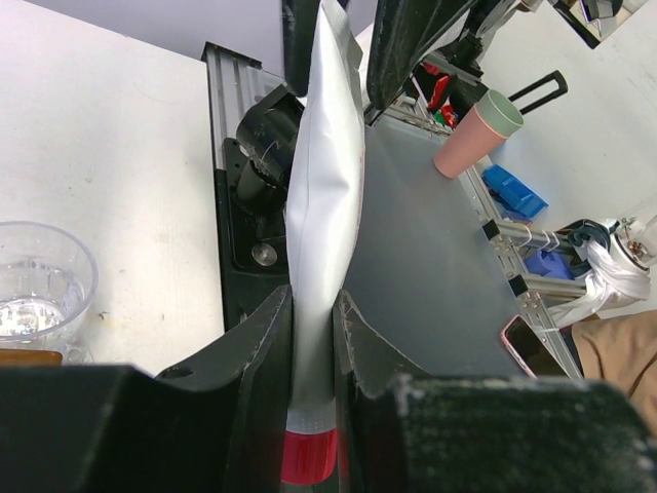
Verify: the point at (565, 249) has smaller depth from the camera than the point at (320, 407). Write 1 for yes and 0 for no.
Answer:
0
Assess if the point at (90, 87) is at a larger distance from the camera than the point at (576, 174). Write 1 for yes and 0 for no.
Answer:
0
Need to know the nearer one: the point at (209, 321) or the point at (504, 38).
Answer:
the point at (209, 321)
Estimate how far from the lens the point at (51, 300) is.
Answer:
roughly 31.8 cm
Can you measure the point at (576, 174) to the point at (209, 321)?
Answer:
roughly 234.3 cm
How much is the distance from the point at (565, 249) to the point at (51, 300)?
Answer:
roughly 91.3 cm
